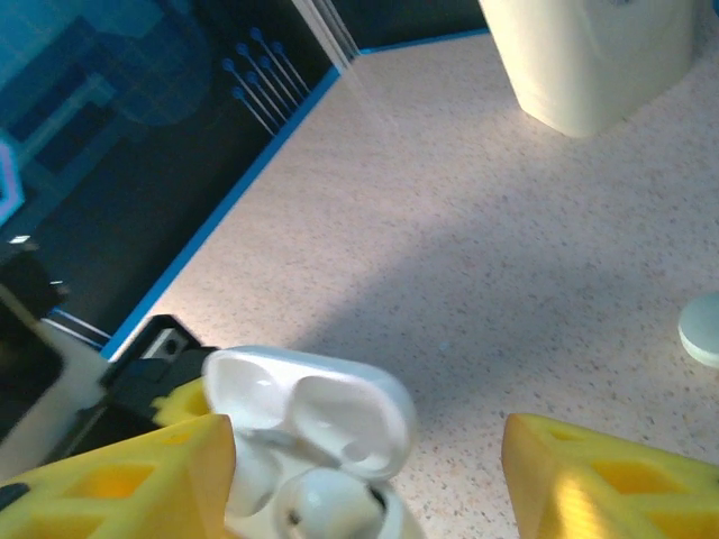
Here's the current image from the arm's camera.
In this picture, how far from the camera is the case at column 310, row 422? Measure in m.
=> 0.096 m
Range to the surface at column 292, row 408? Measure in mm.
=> 98 mm
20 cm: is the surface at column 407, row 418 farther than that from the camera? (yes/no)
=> No
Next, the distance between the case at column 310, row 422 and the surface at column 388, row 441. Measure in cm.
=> 2.0 cm
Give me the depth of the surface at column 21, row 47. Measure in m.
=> 0.531 m
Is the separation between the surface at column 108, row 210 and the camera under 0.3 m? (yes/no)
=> No
